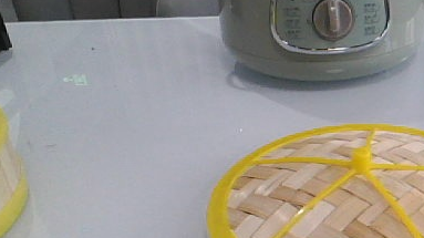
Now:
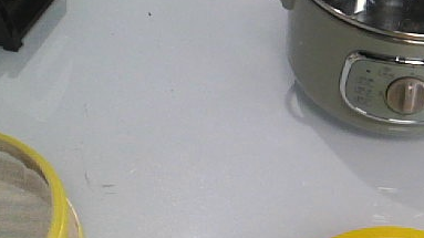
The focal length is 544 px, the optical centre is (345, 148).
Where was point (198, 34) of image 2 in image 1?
[140, 55]
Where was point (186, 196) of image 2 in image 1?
[133, 142]
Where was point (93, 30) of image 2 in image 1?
[38, 63]
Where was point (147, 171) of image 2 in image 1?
[92, 132]
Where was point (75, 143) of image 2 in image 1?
[19, 125]
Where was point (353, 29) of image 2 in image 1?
out of view
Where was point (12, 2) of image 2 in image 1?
out of view
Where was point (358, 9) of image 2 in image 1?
out of view
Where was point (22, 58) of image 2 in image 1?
out of view
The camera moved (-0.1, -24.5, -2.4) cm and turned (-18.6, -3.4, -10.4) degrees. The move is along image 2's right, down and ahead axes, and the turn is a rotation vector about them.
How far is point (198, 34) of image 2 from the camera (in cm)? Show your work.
Match in image 1: (140, 55)
Lens distortion: small
Without the rotation = (140, 55) rotated by (18.6, 3.4, 10.4) degrees = (192, -179)
Disparity in y = -179 - 34 = -213 px
Pixels from centre = -179 - 148 = -327 px
Depth = (focal length × move down - pixels from centre × move ahead) / disparity = (544 × (-24.5) - (-327) × (-2.4)) / (-213) = (-13328 - 784.8) / (-213) = -14112.8 / (-213) = 66.3 cm
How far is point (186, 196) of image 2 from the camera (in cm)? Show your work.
Match in image 1: (133, 142)
Lens distortion: small
Without the rotation = (133, 142) rotated by (18.6, 3.4, 10.4) degrees = (177, -77)
Disparity in y = -77 - 196 = -273 px
Pixels from centre = -77 - 148 = -225 px
Depth = (focal length × move down - pixels from centre × move ahead) / disparity = (544 × (-24.5) - (-225) × (-2.4)) / (-273) = (-13328 - 540) / (-273) = -13868 / (-273) = 50.8 cm
